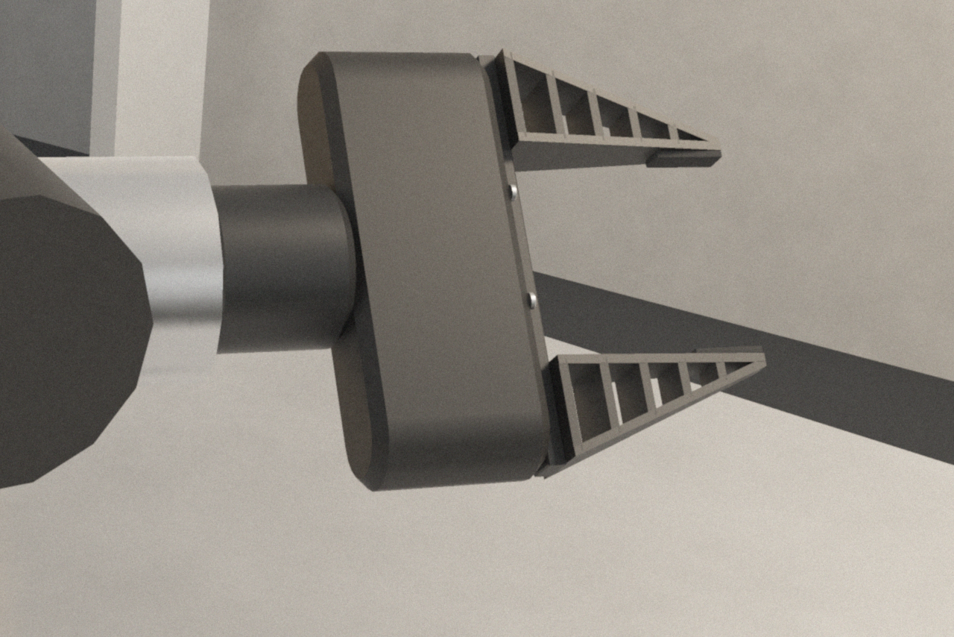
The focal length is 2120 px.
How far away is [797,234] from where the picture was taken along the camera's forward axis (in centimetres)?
261.4

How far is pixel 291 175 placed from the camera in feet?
9.34

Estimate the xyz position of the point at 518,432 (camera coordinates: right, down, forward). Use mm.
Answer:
(12, 32, 596)

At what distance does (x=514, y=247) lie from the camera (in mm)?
616

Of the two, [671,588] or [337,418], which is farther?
[337,418]

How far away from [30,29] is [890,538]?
7.174ft

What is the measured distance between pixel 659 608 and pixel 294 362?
25.0cm

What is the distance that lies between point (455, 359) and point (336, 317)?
36mm

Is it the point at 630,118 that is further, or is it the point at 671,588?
the point at 671,588

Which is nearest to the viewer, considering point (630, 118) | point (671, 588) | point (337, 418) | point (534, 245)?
point (630, 118)

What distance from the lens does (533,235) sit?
2.75m

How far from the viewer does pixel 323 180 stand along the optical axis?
2.021ft

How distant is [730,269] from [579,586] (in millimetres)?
1822

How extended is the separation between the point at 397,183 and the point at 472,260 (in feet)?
0.10

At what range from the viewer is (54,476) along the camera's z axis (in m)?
0.90

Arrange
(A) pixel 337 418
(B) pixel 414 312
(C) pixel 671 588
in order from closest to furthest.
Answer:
(B) pixel 414 312
(C) pixel 671 588
(A) pixel 337 418

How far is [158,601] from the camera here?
82.4 cm

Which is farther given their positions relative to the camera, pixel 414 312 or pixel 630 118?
pixel 630 118

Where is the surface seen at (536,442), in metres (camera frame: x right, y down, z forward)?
(0.017, 0.035, 0.599)

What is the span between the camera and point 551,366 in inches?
24.26

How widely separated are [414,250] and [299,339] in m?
0.04

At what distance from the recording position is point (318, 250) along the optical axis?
58.4 centimetres

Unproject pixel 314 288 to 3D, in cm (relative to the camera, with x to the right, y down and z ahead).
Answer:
(-4.5, -0.8, 58.5)
